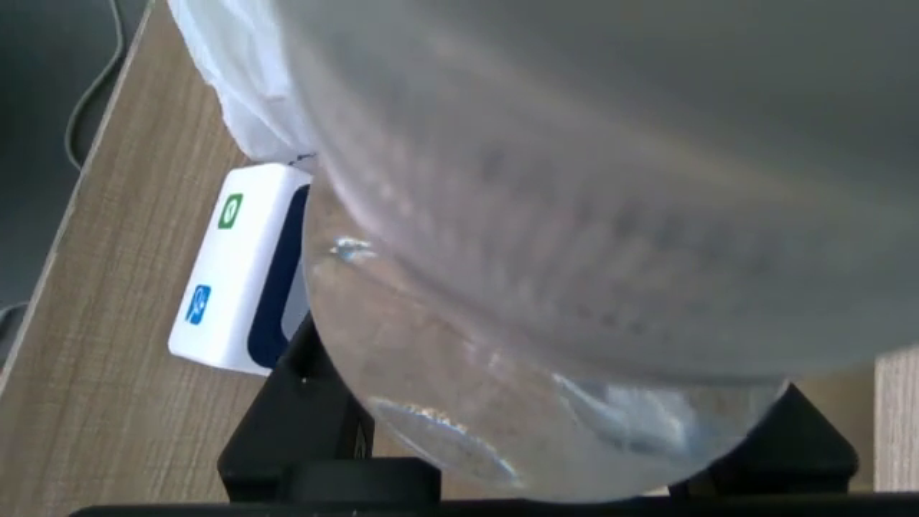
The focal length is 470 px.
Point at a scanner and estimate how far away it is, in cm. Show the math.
Position in the image: (237, 280)
Opposite edges: (222, 367), (292, 168)
Size in pixels = √((292 − 222)² + (367 − 168)²) = 211 px
Actual size ≈ 10.6 cm
Depth = focal length × actual size ÷ size in pixels = 470 × 10.6 ÷ 211 = 23.6 cm
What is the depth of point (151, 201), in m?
0.242
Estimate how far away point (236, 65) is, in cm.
23.7
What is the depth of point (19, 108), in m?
0.616
